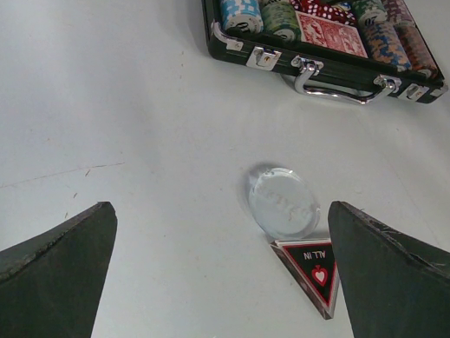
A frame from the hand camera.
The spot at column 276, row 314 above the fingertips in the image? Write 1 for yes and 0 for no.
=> 0
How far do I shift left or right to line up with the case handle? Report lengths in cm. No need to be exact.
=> right 9
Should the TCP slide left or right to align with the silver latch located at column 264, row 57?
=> right
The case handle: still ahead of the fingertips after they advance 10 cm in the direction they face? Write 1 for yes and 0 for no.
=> 1
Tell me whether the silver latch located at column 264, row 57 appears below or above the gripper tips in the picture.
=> above
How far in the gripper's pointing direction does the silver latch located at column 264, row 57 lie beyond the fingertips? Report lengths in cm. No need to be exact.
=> 22
